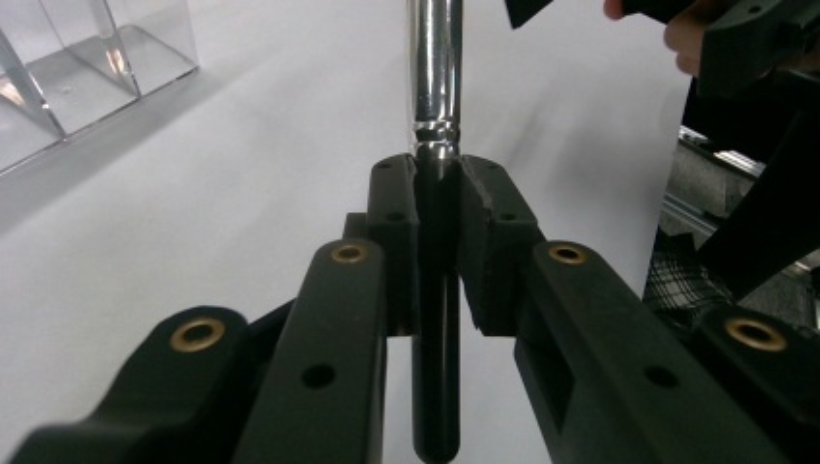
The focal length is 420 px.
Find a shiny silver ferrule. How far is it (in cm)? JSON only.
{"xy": [426, 66], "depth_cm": 9.1}
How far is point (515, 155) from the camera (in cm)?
27.2
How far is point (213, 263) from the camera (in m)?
0.185
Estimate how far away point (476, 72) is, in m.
0.314
